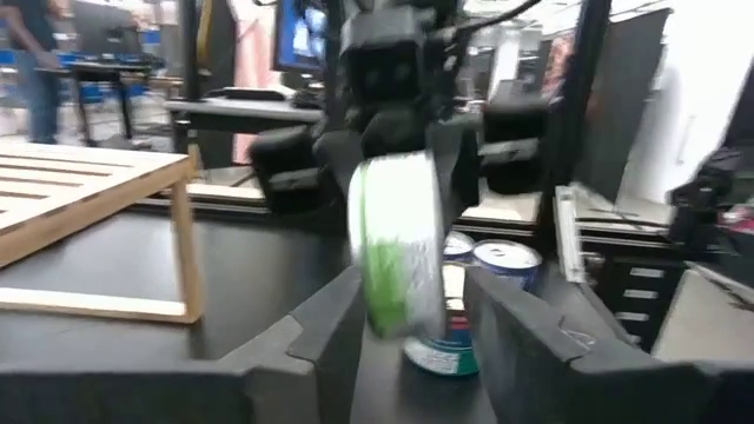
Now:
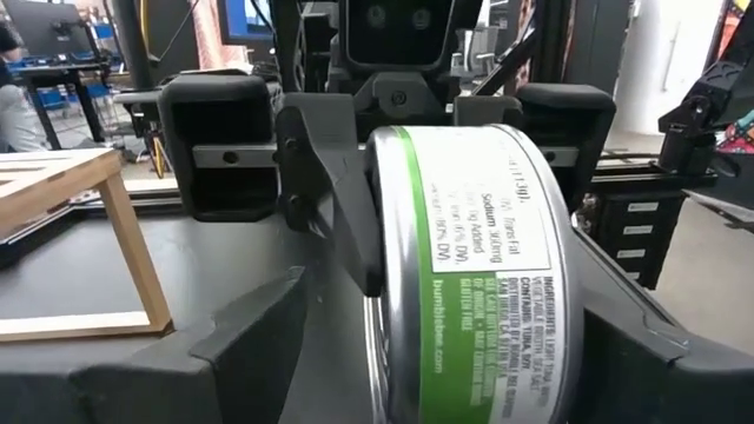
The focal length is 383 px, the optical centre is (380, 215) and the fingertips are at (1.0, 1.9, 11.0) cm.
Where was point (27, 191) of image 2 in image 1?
[124, 185]
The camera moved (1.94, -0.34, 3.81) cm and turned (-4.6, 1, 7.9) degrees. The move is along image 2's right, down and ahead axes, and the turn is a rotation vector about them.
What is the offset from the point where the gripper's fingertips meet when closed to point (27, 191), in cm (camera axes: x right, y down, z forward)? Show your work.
In image 1: (124, 185)
Lens distortion: small
Corrected for the turn = (124, 185) rotated by (4.6, -1, -7.9) degrees = (109, 190)
Disparity in x = 109 − 27 = 82 px
Pixels from centre = 109 − 380 = -271 px
Depth = (focal length × move right − pixels from centre × move ahead) / disparity = (383 × 1.94 − (-271) × 3.81) / 82 = (743.02 − (-1032.51)) / 82 = 1775.53 / 82 = 21.7 cm
Right of the camera ≈ -20.3 cm
Down from the camera ≈ -1.4 cm
From the fingertips = (right, down, depth) − fingertips = (-20.3, -1.4, 21.7) − (1.0, 1.9, 11.0) = (-21.3, -3.3, 10.7) cm
Between the fingers? no
